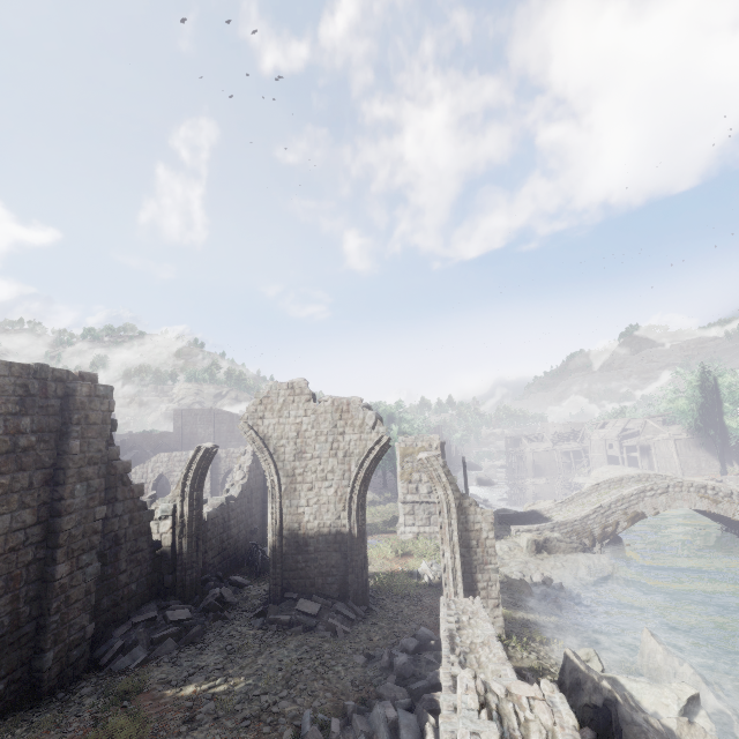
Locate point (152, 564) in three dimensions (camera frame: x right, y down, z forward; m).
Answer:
(-7.18, 6.45, 12.25)

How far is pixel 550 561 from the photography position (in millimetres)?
19797

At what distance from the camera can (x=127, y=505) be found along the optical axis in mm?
11352

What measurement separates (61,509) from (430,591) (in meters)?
12.5

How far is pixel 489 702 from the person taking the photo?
301cm

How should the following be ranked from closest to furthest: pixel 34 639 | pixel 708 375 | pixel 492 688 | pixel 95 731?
1. pixel 492 688
2. pixel 95 731
3. pixel 34 639
4. pixel 708 375

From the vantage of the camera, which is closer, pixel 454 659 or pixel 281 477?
pixel 454 659

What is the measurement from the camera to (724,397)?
1678 inches

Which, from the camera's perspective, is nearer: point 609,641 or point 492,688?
point 492,688

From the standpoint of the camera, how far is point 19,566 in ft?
26.4

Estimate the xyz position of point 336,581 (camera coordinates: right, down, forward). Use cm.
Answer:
(-109, 705, 1229)

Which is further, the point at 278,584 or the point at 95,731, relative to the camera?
the point at 278,584

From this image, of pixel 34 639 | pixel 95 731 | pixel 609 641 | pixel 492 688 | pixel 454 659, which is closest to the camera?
pixel 492 688

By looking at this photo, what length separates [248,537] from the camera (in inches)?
786

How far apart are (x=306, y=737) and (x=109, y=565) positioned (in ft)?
25.1

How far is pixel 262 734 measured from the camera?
6688mm

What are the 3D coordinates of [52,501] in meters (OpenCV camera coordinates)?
(-7.61, 3.18, 8.88)

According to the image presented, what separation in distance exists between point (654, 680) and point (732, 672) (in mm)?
3237

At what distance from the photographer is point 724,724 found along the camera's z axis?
948 centimetres

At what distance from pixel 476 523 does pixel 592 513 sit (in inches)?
600

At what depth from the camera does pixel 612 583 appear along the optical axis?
1866 centimetres

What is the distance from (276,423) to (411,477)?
12.0 m

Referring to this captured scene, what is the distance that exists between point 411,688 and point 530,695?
6.11 m
